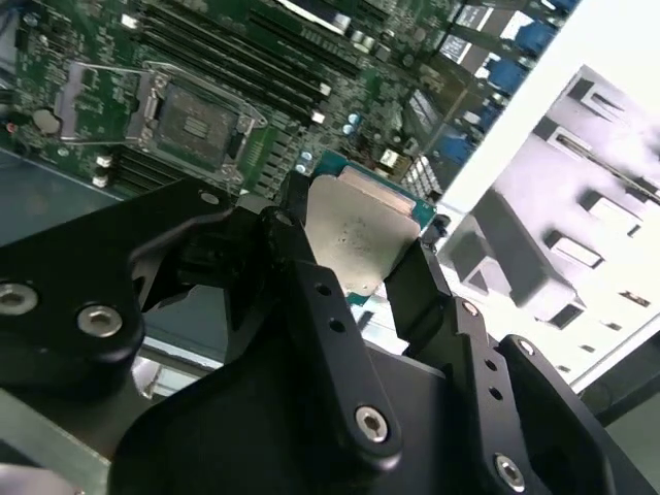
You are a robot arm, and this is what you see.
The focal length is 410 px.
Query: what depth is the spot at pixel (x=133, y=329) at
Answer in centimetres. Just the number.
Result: 6.2
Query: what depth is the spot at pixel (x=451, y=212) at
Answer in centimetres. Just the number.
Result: 20.4
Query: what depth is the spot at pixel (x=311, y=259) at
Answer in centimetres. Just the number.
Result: 9.8
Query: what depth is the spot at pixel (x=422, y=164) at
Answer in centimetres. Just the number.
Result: 29.0
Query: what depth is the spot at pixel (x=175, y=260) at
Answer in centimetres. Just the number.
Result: 9.8
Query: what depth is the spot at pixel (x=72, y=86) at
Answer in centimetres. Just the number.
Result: 26.8
